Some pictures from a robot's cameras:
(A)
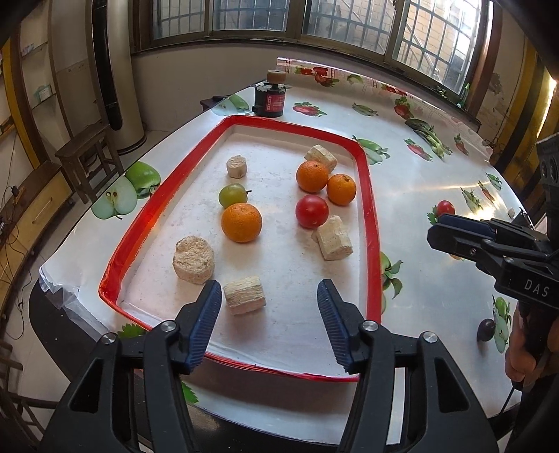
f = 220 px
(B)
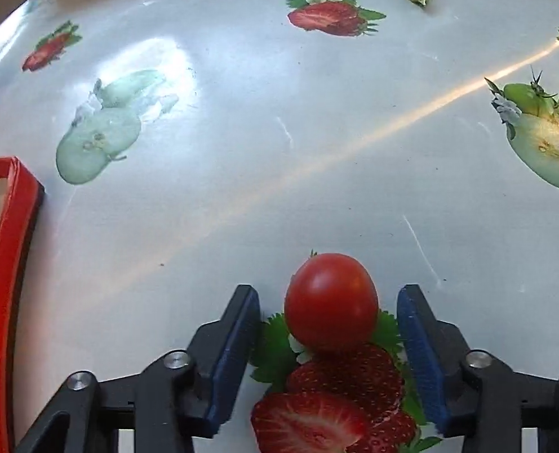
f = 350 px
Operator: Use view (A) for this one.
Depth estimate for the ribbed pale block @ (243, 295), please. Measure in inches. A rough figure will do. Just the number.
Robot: 6
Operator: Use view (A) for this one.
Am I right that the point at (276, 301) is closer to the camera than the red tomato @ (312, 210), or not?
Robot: Yes.
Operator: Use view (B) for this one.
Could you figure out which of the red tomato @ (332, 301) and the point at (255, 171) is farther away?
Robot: point at (255, 171)
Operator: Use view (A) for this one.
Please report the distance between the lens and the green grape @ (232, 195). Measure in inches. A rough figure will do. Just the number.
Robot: 8
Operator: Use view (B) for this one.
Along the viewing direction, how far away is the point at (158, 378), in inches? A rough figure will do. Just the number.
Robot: 3
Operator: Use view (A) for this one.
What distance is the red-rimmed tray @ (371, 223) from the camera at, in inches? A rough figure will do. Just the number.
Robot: 8
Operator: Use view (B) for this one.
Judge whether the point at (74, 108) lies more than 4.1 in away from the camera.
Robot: Yes.
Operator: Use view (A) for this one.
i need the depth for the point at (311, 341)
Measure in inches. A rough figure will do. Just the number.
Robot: 6
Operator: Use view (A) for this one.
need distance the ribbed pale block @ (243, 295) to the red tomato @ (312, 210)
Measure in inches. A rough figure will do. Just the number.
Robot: 4
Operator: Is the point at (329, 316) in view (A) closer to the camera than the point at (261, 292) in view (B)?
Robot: Yes.
